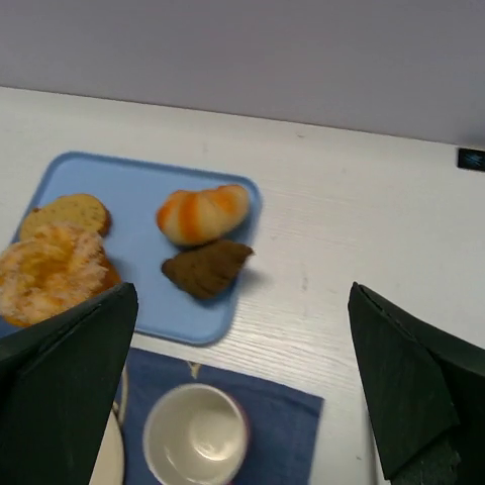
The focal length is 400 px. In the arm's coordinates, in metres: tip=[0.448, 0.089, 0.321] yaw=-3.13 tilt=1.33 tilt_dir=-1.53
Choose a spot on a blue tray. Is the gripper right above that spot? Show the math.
Blue tray: at (134, 197)
Where the gripper would land: (279, 383)
Error right in the image ≈ -0.192 m
Error up in the image ≈ 0.238 m
Image right, in the arm's axes = (cos(yaw), sin(yaw)) = (cos(-3.13), sin(-3.13)) = (-1.000, -0.012)
Image up, in the arm's axes = (-sin(yaw), cos(yaw)) = (0.012, -1.000)
Move = error right × image right + error up × image up = -0.192 × (-1.000, -0.012) + 0.238 × (0.012, -1.000) = (0.195, -0.236) m
Target = tip + move = (0.448, 0.089) + (0.195, -0.236) = (0.643, -0.147) m
Distance to move = √(0.195² + (-0.236)²) = 0.306 m
Lined up (within 0.02 m)? 0.306 ≥ 0.02, so no
